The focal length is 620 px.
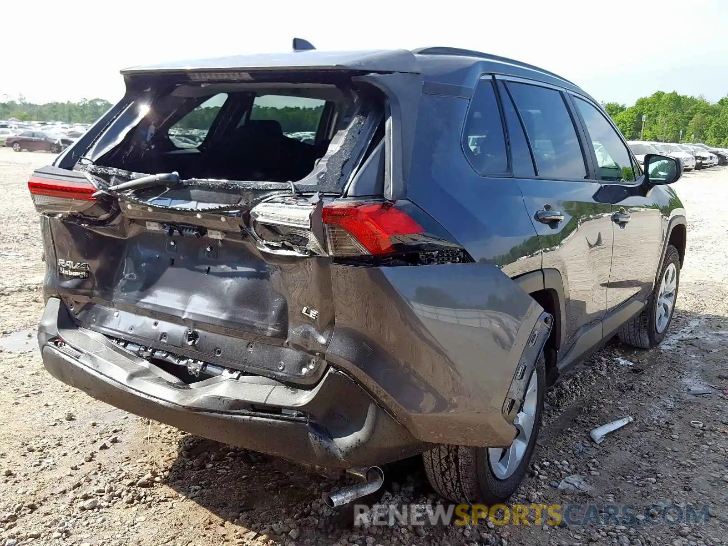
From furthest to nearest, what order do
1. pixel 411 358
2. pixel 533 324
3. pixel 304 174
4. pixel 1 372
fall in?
pixel 1 372
pixel 304 174
pixel 533 324
pixel 411 358

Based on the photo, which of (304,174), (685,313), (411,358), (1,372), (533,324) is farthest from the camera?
(685,313)

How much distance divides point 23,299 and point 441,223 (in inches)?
189

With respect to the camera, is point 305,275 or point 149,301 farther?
point 149,301

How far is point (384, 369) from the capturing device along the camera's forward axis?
2043mm

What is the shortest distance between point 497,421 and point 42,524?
6.41 feet

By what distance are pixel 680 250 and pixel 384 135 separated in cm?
415

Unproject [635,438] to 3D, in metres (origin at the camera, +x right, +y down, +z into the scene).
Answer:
(1.58, 0.96, 3.60)

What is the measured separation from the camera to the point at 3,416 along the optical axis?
351 centimetres

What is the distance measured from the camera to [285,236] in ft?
6.85

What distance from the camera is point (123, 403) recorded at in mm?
2506

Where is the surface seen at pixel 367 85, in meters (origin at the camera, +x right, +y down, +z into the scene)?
(0.01, -0.68, 2.23)

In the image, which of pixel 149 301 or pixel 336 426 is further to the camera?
pixel 149 301

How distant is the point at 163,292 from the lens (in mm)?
2619

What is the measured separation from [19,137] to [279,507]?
4051 centimetres

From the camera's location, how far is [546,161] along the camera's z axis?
3.14m

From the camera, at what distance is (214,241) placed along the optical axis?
2.44 metres

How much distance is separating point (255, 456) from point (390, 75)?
2.00m

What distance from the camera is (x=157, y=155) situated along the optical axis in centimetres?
318

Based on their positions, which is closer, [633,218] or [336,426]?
[336,426]

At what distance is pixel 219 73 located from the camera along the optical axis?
2.54m

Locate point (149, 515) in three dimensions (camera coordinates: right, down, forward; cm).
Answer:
(-94, 106, 270)

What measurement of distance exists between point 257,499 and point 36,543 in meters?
0.90
